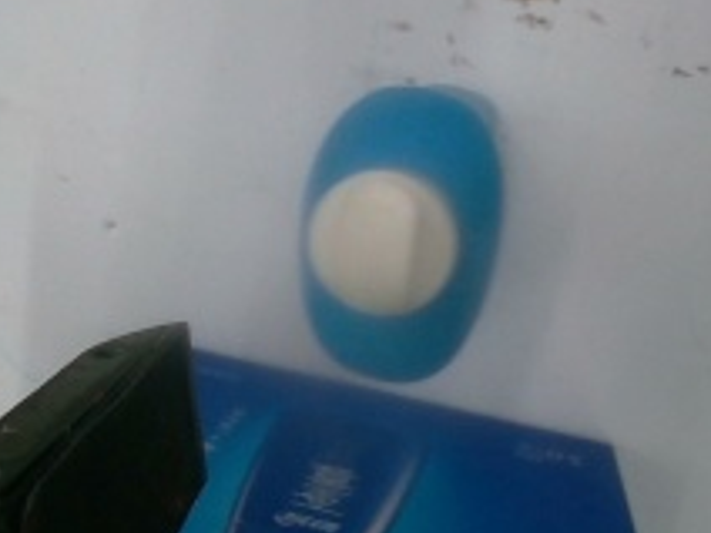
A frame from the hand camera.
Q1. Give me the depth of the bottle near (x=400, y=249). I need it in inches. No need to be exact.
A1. approx. 6 in

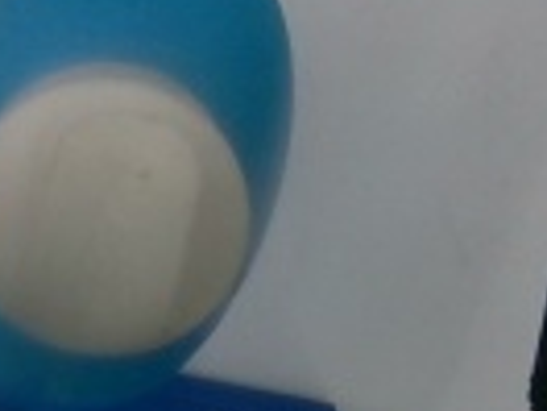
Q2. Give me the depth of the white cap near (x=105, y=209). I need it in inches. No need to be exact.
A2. approx. 4 in

